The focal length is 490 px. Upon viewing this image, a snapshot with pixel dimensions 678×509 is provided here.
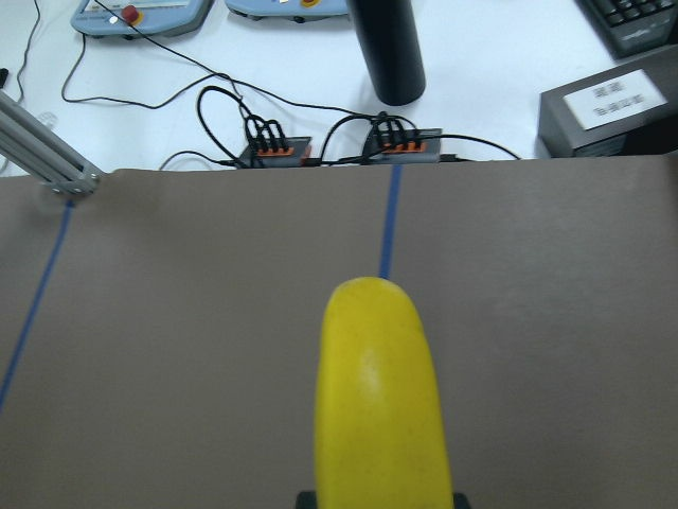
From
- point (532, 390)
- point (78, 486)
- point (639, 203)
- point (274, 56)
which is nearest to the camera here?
point (532, 390)

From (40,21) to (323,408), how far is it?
1.210 m

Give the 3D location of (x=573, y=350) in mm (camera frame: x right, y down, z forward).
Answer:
(179, 75, 373)

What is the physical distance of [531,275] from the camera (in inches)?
16.00

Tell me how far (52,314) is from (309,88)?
17.61 inches

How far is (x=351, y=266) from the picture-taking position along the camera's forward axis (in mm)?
458

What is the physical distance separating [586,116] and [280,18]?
523 millimetres

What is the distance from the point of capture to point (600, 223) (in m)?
0.408

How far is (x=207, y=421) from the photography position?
435mm

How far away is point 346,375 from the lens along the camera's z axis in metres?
0.138

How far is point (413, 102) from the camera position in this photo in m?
0.642

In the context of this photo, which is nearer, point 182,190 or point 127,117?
point 182,190

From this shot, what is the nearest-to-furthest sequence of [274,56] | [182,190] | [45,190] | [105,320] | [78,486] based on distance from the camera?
[78,486]
[105,320]
[182,190]
[45,190]
[274,56]

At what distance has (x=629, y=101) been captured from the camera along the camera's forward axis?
48.5cm

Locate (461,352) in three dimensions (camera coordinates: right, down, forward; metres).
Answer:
(0.099, 0.081, 0.397)

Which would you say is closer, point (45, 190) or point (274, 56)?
point (45, 190)

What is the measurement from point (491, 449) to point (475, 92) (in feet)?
1.437

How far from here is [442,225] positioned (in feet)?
1.472

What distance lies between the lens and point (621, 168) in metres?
0.422

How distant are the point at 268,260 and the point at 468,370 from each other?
0.713ft

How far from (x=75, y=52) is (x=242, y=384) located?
82.4 centimetres

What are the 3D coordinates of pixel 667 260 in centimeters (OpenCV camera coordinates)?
(25.7, 0.6, 38.0)

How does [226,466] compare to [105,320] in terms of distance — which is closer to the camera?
[226,466]
